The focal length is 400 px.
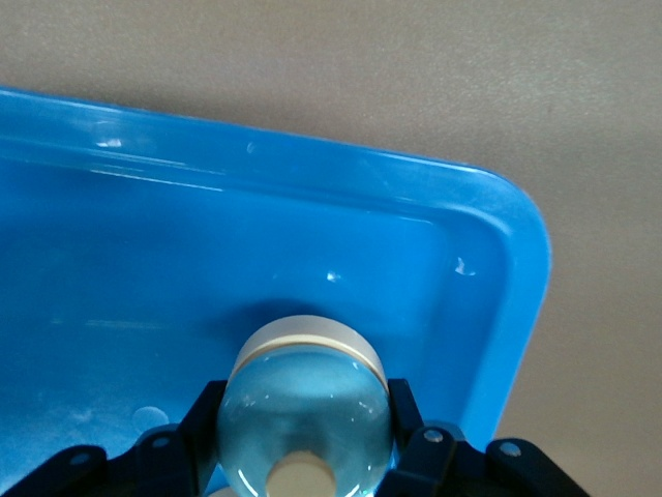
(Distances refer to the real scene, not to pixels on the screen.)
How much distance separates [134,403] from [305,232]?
0.108 meters

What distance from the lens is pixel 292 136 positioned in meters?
0.113

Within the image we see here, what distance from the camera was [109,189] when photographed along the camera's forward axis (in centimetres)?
14.4

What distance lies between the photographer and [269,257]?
155 millimetres

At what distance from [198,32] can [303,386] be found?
0.393 ft

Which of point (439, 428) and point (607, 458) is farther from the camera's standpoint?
point (607, 458)

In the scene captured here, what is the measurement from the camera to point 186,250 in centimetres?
15.3

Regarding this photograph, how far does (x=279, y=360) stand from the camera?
0.426 feet

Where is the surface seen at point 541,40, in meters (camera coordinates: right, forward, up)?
(0.071, 0.136, 0.072)

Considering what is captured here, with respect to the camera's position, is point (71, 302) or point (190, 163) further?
point (71, 302)

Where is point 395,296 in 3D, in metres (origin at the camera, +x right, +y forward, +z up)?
(0.025, 0.161, -0.019)

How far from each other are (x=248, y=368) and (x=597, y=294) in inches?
5.74

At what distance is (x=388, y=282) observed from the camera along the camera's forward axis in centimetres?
15.9

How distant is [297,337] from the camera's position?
0.138 metres

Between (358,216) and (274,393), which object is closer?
(274,393)

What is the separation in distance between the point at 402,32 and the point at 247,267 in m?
0.100

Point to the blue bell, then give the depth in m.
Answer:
(305, 415), 0.121 m

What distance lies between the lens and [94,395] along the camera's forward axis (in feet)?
0.562
